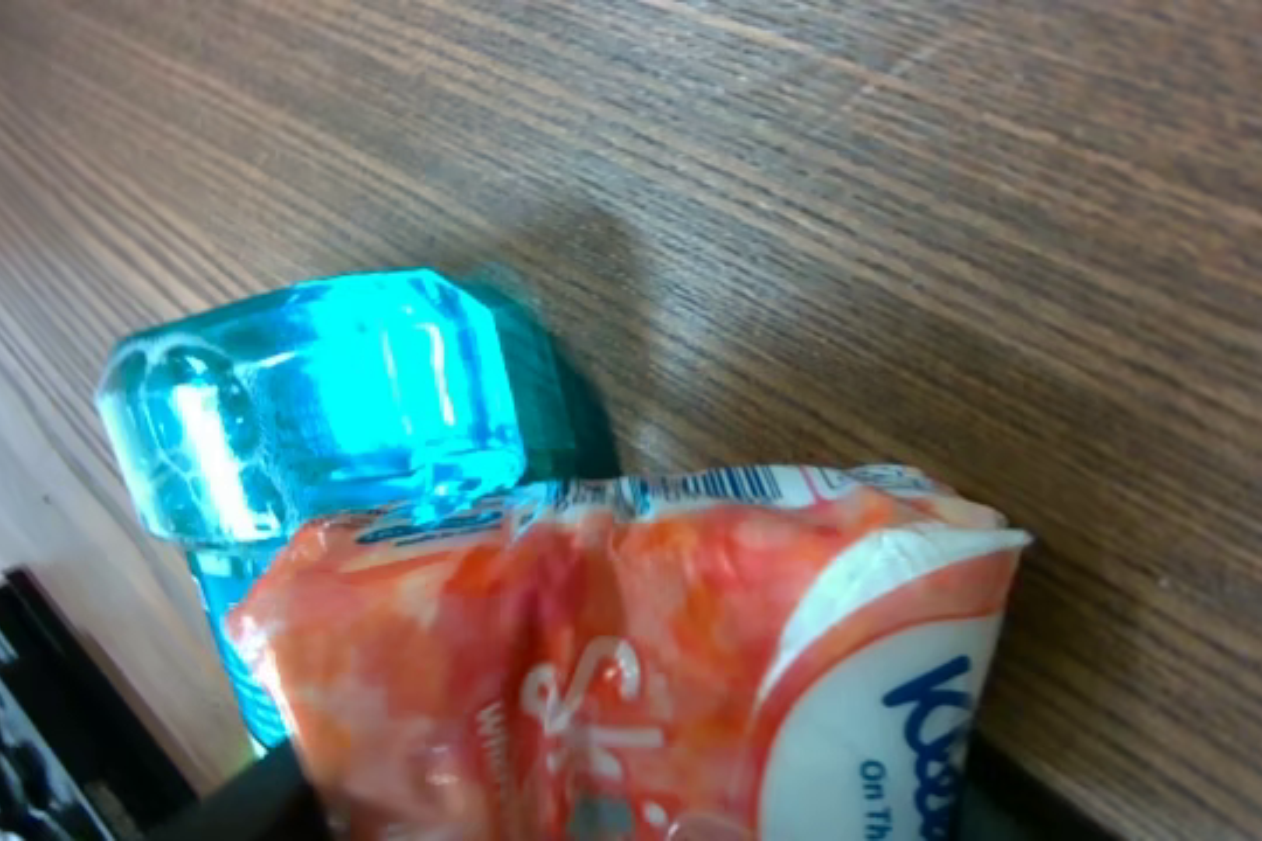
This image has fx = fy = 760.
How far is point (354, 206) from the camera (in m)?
0.129
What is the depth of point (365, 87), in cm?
11.9
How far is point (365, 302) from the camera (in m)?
0.097
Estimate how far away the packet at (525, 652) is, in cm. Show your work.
Real size ≈ 6.5 cm
Opposite edges: (241, 652), (992, 652)
Size in the image = 992 - 241 = 751 px
Depth = focal length × real size / size in the image = 760 × 6.5 / 751 = 6.6 cm
